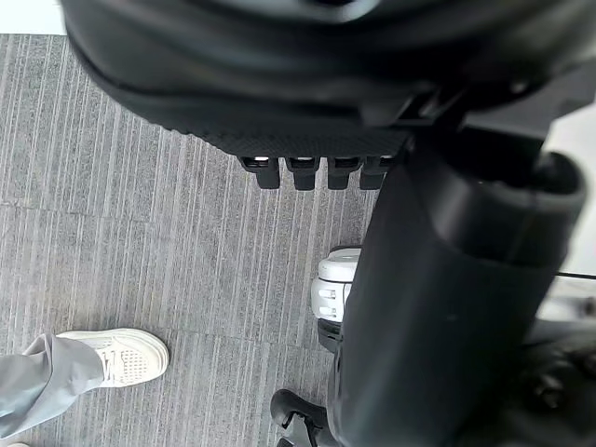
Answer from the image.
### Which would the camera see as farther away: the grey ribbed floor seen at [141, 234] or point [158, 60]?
Farther: the grey ribbed floor seen at [141, 234]

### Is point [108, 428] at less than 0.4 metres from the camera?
no

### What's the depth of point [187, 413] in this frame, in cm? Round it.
It's roughly 64 centimetres from the lens.

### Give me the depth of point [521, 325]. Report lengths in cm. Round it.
Close to 5 centimetres.

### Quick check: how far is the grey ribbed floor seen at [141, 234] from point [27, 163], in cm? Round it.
About 33 centimetres apart.

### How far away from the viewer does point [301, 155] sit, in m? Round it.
Around 0.08 metres.

